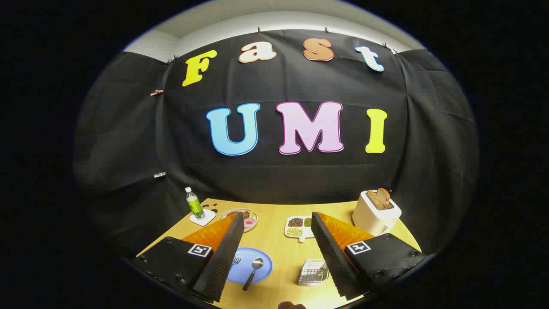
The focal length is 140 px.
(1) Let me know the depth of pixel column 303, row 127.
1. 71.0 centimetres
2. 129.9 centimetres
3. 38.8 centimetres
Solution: 1. 71.0 centimetres
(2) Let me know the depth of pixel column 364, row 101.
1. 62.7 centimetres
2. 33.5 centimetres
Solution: 1. 62.7 centimetres
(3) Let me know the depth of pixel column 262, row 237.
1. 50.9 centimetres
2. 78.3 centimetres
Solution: 1. 50.9 centimetres
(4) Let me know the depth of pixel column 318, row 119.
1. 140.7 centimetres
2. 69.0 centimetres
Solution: 2. 69.0 centimetres
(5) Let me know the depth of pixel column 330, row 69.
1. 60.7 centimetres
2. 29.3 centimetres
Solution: 1. 60.7 centimetres
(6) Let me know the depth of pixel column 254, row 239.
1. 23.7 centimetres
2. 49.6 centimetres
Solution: 2. 49.6 centimetres
